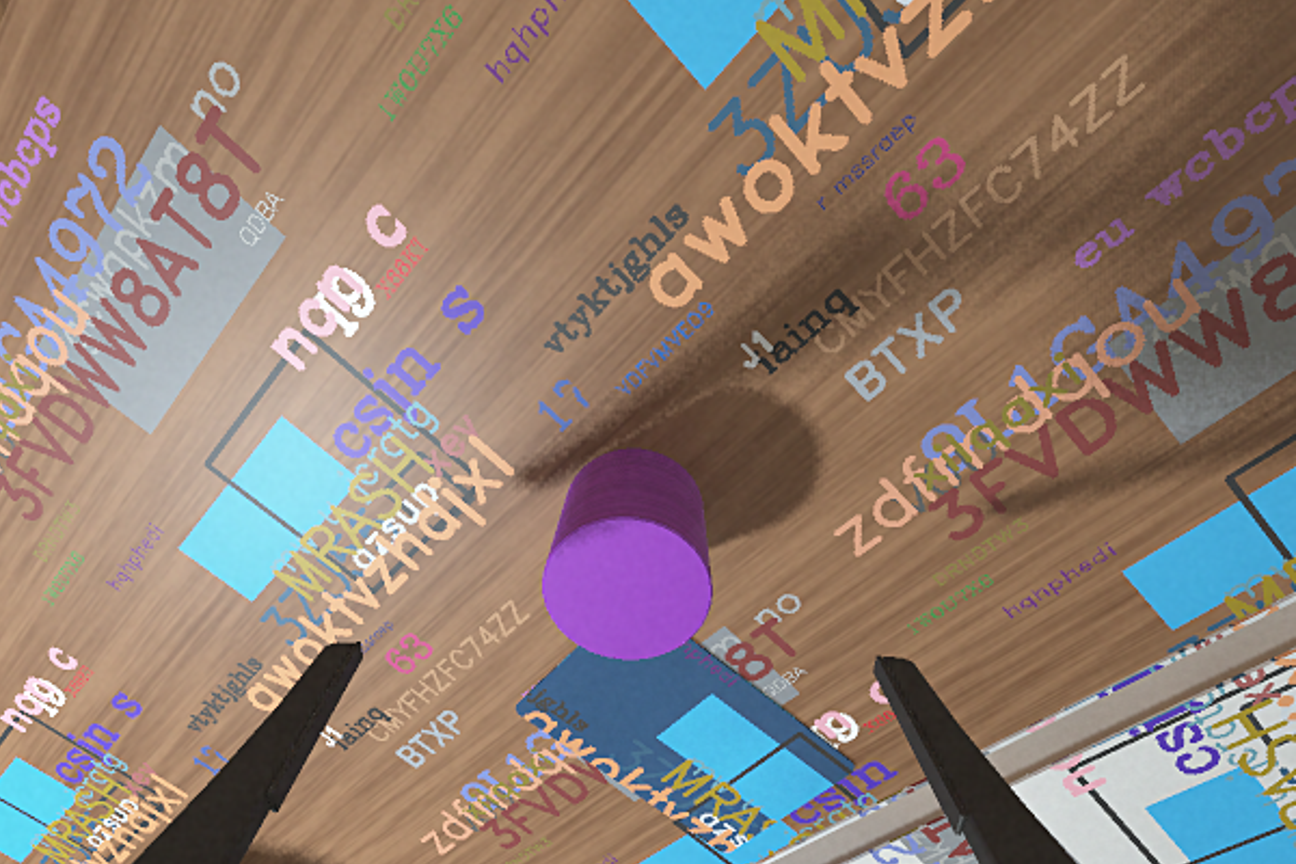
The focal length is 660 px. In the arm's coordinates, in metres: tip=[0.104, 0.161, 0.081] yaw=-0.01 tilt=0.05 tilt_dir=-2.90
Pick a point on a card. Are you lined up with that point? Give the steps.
Card: pixel (685, 739)
Where the gripper would land: (618, 633)
Error right in the image ≈ 0.019 m
Error up in the image ≈ -0.063 m
Image right, in the arm's axes = (cos(yaw), sin(yaw)) = (cos(-0.01), sin(-0.01)) = (1.000, -0.010)
Image up, in the arm's axes = (-sin(yaw), cos(yaw)) = (0.010, 1.000)
Move = error right × image right + error up × image up = 0.019 × (1.000, -0.010) + (-0.063) × (0.010, 1.000) = (0.018, -0.063) m
New position = tip + move = (0.104, 0.161) + (0.018, -0.063) = (0.122, 0.098) m
Distance to move = √(0.018² + (-0.063)²) = 0.066 m
Lined up (within 0.02 m)? 0.066 ≥ 0.02, so no
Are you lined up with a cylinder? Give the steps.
Cylinder: pixel (629, 558)
Where the gripper would land: (618, 633)
Error right in the image ≈ 0.002 m
Error up in the image ≈ 0.018 m
Image right, in the arm's axes = (cos(yaw), sin(yaw)) = (cos(-0.01), sin(-0.01)) = (1.000, -0.010)
Image up, in the arm's axes = (-sin(yaw), cos(yaw)) = (0.010, 1.000)
Move = error right × image right + error up × image up = 0.002 × (1.000, -0.010) + 0.018 × (0.010, 1.000) = (0.002, 0.018) m
New position = tip + move = (0.104, 0.161) + (0.002, 0.018) = (0.106, 0.179) m
Distance to move = √(0.002² + 0.018²) = 0.018 m
Lined up (within 0.02 m)? 0.018 < 0.02, so yes
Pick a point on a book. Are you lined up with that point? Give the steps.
Book: pixel (1115, 791)
Where the gripper would land: (618, 633)
Error right in the image ≈ 0.127 m
Error up in the image ≈ -0.058 m
Image right, in the arm's axes = (cos(yaw), sin(yaw)) = (cos(-0.01), sin(-0.01)) = (1.000, -0.010)
Image up, in the arm's axes = (-sin(yaw), cos(yaw)) = (0.010, 1.000)
Move = error right × image right + error up × image up = 0.127 × (1.000, -0.010) + (-0.058) × (0.010, 1.000) = (0.126, -0.059) m
New position = tip + move = (0.104, 0.161) + (0.126, -0.059) = (0.230, 0.102) m
Distance to move = √(0.126² + (-0.059)²) = 0.139 m
Lined up (within 0.02 m)? 0.139 ≥ 0.02, so no
